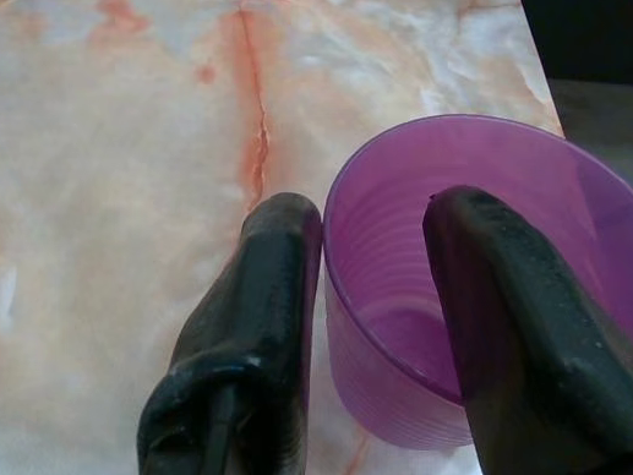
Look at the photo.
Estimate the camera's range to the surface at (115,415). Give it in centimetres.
14.7 cm.
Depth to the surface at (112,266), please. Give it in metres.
0.179 m.
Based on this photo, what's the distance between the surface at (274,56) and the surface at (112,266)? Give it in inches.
5.7 in.
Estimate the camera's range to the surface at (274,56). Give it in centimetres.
26.4 cm.
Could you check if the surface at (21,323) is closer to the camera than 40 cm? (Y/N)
Y.
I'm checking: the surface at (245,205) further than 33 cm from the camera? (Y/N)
N.
